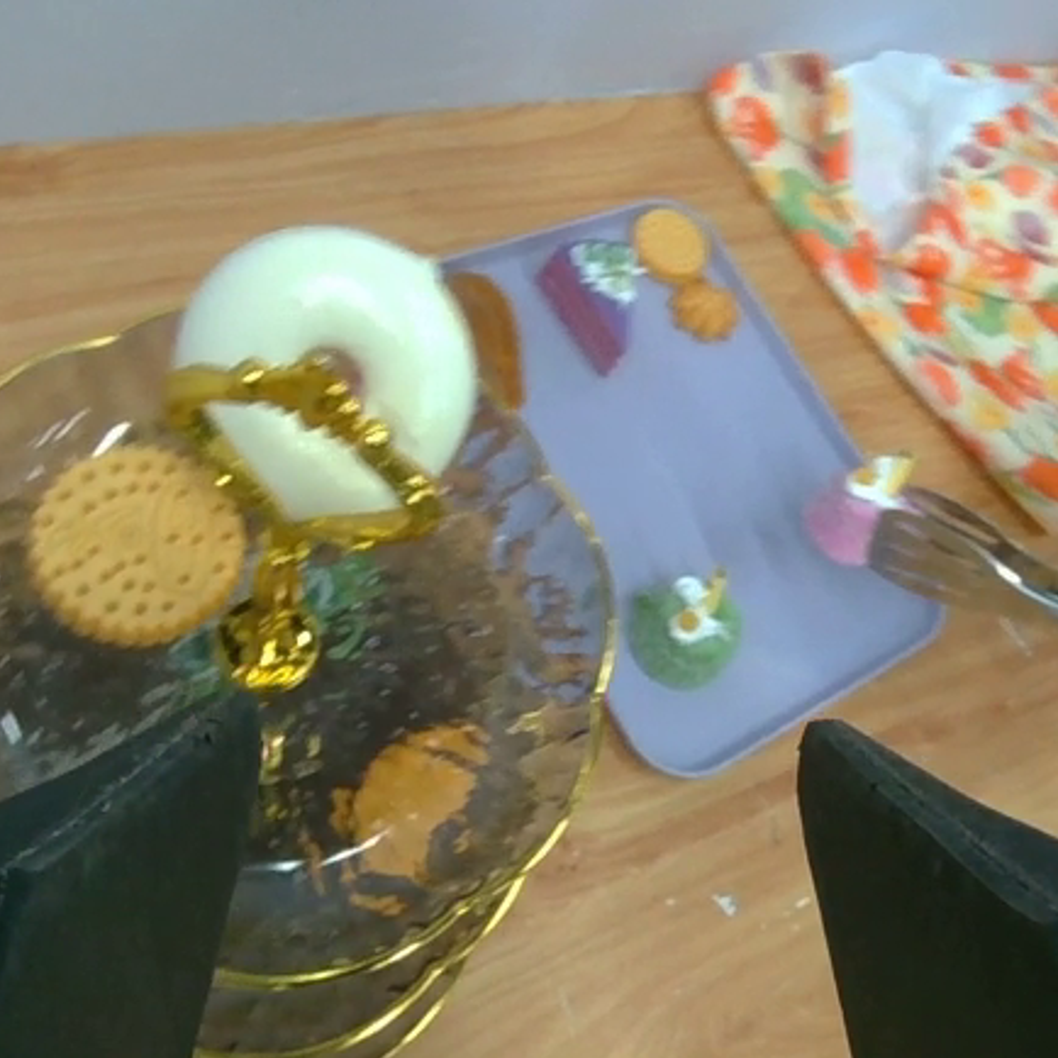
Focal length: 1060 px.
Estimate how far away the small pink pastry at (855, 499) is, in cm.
50.1
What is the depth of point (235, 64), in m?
0.534
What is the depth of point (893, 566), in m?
0.502
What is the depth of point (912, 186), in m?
0.704
